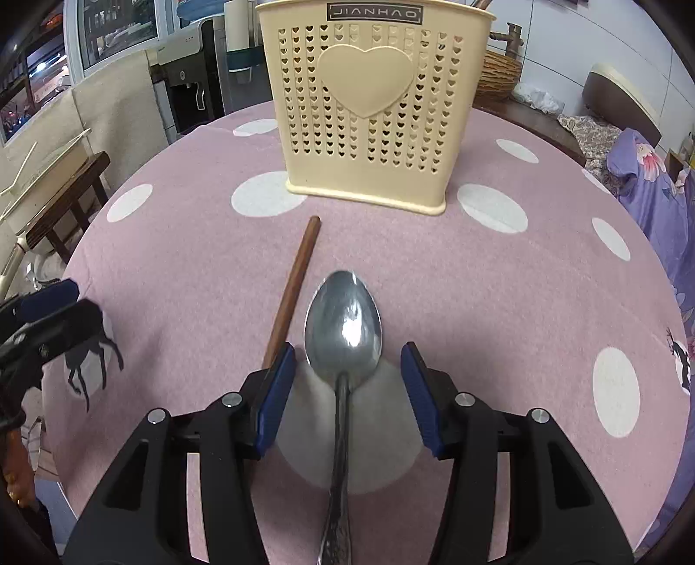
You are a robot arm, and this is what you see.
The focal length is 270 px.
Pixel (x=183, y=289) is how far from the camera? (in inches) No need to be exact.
6 inches.
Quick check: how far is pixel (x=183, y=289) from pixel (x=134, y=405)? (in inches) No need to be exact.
3 inches.
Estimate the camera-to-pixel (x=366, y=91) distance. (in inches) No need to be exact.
5 inches.
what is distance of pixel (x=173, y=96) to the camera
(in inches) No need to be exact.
24 inches.
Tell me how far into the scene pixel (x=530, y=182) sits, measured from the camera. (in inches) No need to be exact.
9 inches.
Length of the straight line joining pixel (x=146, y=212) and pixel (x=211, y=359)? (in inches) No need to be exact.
7 inches.
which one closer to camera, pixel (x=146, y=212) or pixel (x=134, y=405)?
Pixel (x=134, y=405).
